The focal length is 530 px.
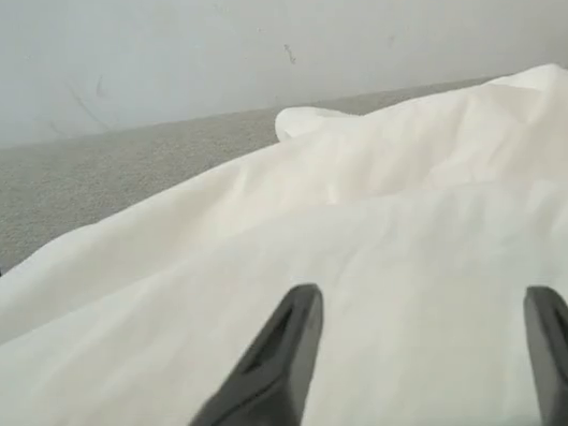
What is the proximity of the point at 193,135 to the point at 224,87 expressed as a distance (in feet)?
0.62

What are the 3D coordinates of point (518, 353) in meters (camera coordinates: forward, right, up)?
(0.156, 0.073, -0.045)

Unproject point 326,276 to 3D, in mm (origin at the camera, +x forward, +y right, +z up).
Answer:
(192, 15, -23)

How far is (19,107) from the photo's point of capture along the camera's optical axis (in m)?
0.72

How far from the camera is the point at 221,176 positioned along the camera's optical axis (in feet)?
0.90

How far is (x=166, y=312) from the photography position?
20.5cm

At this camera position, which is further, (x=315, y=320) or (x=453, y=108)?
(x=453, y=108)

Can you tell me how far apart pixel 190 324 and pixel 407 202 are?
8.8cm

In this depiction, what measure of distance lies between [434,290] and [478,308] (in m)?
0.02

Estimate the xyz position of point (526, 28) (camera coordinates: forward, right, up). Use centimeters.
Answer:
(46.7, 22.2, 17.5)

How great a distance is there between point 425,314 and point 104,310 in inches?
4.65

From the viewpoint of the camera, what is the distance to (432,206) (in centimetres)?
18.8

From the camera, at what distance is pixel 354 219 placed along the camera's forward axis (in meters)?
0.20

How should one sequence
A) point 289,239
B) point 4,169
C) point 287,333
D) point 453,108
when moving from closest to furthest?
point 287,333
point 289,239
point 453,108
point 4,169

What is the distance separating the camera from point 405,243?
0.605ft

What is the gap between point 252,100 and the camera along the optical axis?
2.014ft

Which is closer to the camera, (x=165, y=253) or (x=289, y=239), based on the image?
(x=289, y=239)

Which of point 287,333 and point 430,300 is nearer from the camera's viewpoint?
point 287,333

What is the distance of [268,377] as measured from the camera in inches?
3.32

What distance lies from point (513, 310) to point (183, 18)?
503 millimetres

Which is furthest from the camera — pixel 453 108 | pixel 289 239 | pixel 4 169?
pixel 4 169

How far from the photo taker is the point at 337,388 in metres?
0.17

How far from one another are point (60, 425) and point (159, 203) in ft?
0.37
